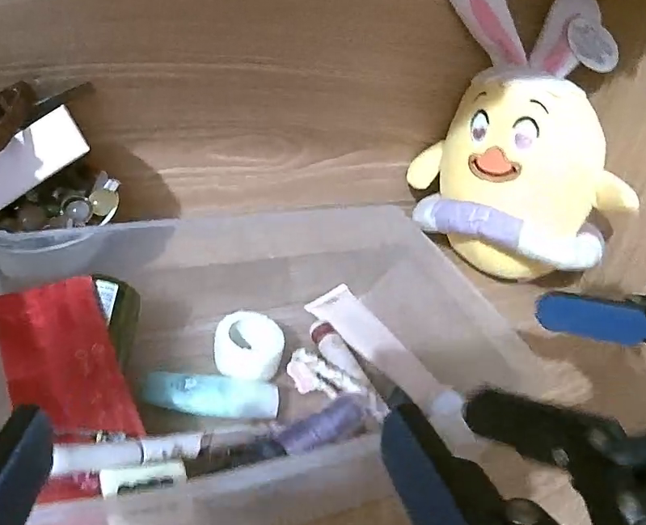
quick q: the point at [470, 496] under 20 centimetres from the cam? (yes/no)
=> Yes.
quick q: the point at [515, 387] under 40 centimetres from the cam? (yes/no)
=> Yes.
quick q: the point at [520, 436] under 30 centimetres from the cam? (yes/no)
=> Yes.
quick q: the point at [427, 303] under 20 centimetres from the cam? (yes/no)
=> No.
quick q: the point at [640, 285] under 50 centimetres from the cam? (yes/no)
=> Yes.
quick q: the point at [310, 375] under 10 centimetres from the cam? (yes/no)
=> No.
